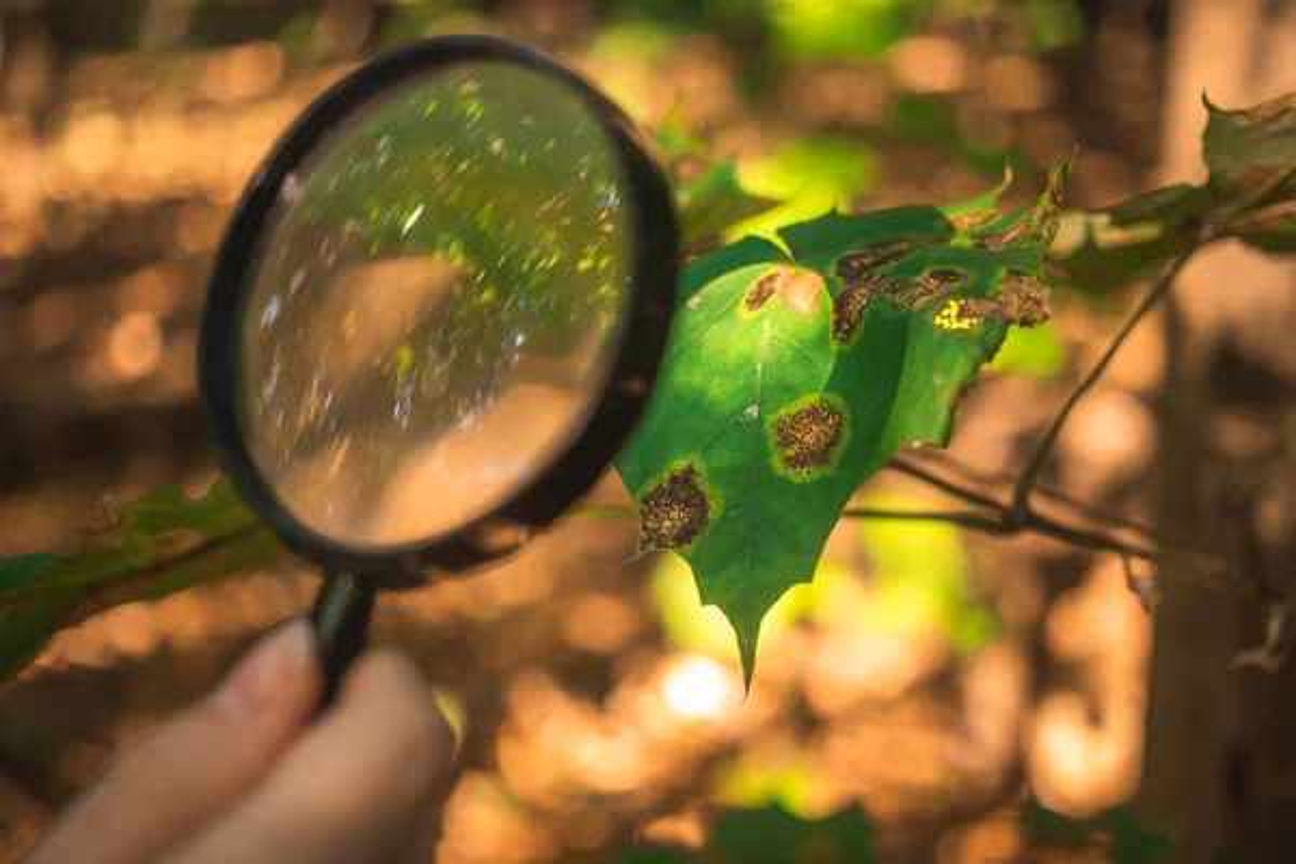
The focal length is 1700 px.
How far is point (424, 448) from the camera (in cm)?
27.4
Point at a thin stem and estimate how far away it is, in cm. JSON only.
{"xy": [1087, 385], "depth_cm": 27.4}
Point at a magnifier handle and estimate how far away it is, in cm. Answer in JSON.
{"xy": [340, 627], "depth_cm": 24.4}
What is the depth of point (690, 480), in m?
0.24
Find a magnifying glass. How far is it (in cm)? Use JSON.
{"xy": [433, 316], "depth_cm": 27.9}
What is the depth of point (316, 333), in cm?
28.9
